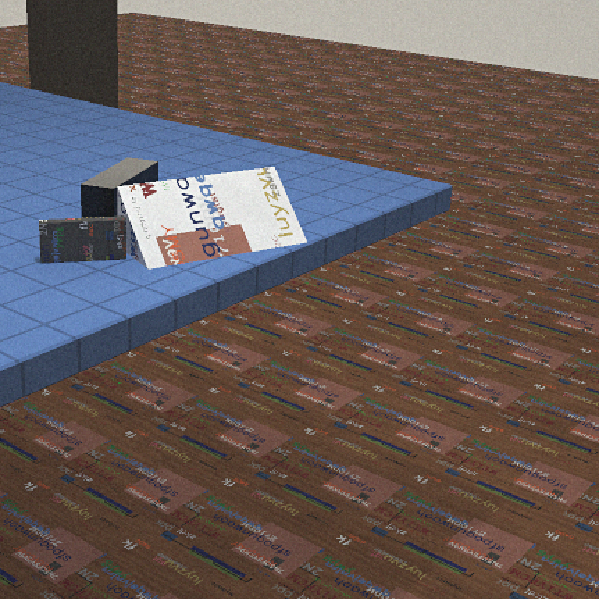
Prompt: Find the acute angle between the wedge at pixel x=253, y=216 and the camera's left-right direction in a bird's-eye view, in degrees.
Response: 33

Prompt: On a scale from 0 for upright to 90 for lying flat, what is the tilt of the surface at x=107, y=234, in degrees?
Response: 0

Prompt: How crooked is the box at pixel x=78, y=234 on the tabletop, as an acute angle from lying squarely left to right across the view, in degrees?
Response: 16

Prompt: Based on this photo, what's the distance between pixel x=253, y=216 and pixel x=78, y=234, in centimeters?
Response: 16.1

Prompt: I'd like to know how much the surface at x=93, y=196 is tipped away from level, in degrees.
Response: 90

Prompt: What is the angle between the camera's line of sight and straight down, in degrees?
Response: 67

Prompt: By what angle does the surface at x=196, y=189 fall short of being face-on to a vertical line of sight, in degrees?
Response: 42

